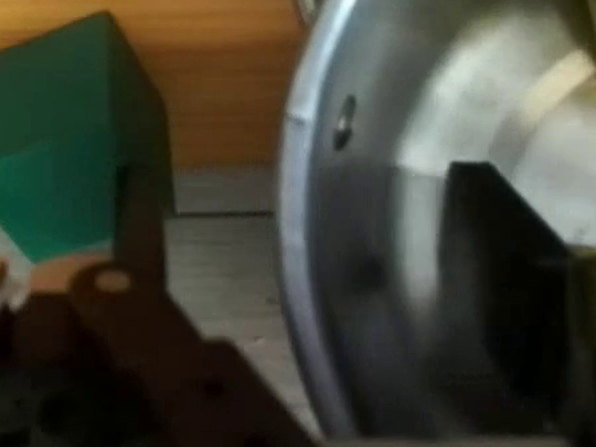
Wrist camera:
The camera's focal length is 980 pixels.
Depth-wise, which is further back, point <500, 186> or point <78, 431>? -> point <500, 186>
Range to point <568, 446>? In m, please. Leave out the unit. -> 0.104
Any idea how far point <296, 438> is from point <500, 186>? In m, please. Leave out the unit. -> 0.080
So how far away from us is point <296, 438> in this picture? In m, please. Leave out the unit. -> 0.091
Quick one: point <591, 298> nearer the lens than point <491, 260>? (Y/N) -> Y
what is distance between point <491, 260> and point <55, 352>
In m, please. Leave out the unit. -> 0.071
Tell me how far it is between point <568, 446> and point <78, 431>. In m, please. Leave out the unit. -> 0.056
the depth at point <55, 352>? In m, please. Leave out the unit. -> 0.116
